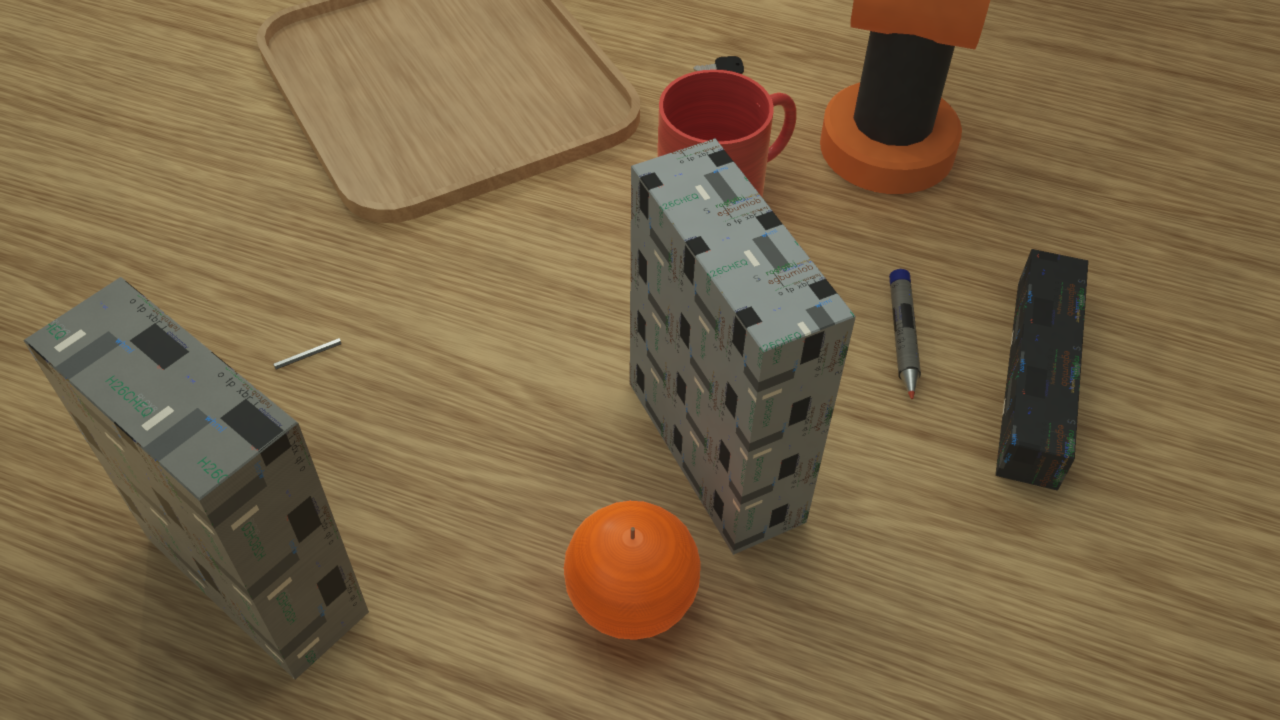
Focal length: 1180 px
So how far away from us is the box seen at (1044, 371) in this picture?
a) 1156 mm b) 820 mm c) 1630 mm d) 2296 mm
b
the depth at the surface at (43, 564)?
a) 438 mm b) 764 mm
b
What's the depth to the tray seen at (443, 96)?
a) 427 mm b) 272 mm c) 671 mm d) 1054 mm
d
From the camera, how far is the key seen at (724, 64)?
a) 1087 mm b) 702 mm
a
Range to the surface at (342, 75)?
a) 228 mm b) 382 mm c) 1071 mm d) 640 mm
c
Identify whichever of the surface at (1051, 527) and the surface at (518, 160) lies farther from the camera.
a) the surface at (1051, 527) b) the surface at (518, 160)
b
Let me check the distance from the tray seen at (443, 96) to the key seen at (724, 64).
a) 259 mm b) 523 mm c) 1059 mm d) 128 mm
a
